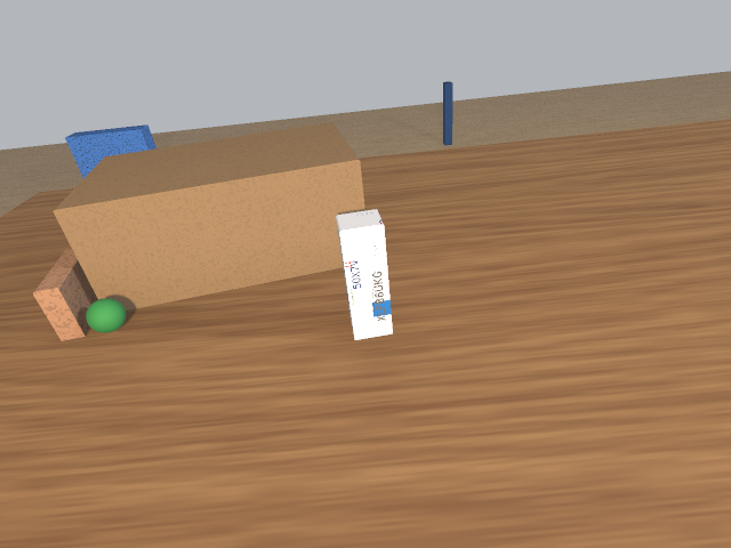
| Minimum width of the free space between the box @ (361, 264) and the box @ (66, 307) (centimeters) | 19 |
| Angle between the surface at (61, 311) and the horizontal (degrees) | 90 |
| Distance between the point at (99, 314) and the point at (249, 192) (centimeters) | 13 |
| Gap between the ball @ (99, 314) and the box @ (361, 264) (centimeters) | 16 |
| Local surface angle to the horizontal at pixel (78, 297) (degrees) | 90 |
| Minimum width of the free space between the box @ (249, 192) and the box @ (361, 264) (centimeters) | 7 |
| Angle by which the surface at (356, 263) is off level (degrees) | 90 |
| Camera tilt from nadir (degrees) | 58 |
